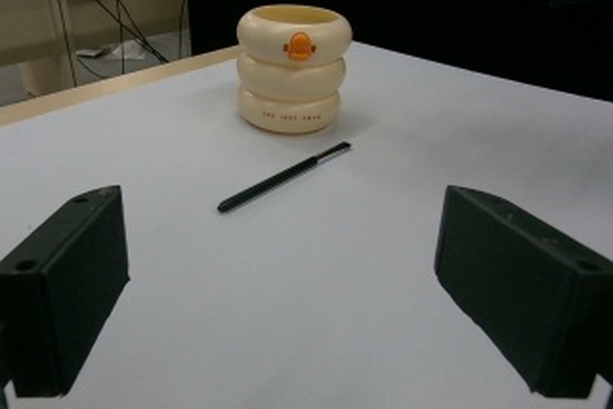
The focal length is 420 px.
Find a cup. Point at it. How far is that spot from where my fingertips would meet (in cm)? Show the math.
Where the fingertips would meet: pixel (283, 207), depth ≈ 11.4 cm
Cup: pixel (295, 37), depth ≈ 33.3 cm
Ahead = object depth - fingertip depth = 33.3 - 11.4 = 21.9 cm
Right of the fingertips ≈ 2.8 cm
Down from the fingertips ≈ -12.2 cm
Straight-line distance = sqrt(ahead^2 + right^2 + down^2) = sqrt(21.9^2 + 2.8^2 + (-12.2)^2) = 25.2 cm
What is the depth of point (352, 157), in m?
0.360
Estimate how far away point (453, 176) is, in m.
0.341
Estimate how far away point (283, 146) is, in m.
0.373
